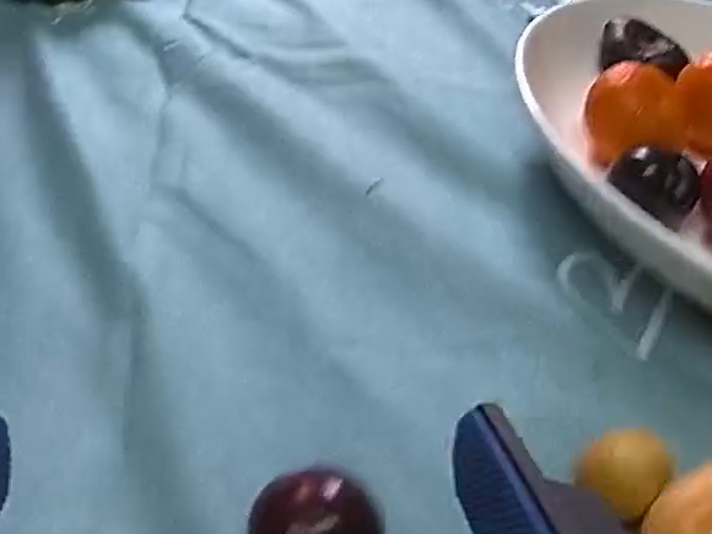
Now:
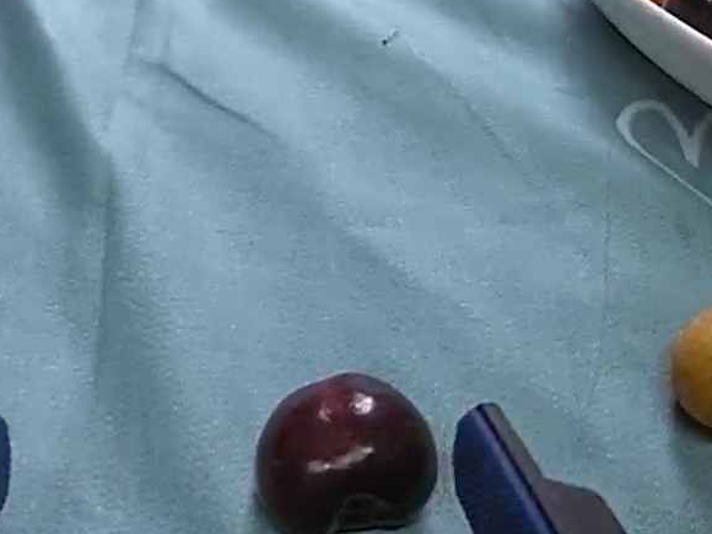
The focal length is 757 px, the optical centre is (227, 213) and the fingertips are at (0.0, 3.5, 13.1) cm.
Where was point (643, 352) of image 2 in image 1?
[553, 463]
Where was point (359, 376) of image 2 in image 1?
[328, 467]
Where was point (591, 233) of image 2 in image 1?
[522, 365]
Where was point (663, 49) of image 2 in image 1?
[600, 213]
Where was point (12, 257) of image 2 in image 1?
[51, 351]
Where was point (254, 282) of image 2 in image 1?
[249, 388]
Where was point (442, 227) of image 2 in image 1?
[402, 353]
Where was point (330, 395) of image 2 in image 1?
[307, 479]
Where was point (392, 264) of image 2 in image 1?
[359, 381]
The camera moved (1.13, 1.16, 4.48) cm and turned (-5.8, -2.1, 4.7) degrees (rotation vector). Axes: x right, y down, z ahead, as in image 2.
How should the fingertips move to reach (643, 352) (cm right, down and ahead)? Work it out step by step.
Same point in image 1: (553, 463)
Lens distortion: too large to triangulate
Depth by eye ≈ 14.3 cm
Right of the camera ≈ 9.0 cm
Down from the camera ≈ 3.0 cm
From the fingertips = (right, down, depth) - fingertips = (9.0, 3.0, 14.3) - (0.0, 3.5, 13.1) = (9.0, -0.5, 1.2) cm
Between the fingers? no
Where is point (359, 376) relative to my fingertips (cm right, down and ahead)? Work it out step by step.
Same point in image 1: (328, 467)
Lens distortion: too large to triangulate
Depth by eye ≈ 13.7 cm
Right of the camera = (x - centre x) * depth / focal length = (359 - 227) * 13.7 / 757 = 2.4 cm
Down from the camera = (y - centre y) * depth / focal length = (376 - 213) * 13.7 / 757 = 2.9 cm
From the fingertips = (right, down, depth) - fingertips = (2.4, 2.9, 13.7) - (0.0, 3.5, 13.1) = (2.4, -0.6, 0.6) cm
Between the fingers? maybe
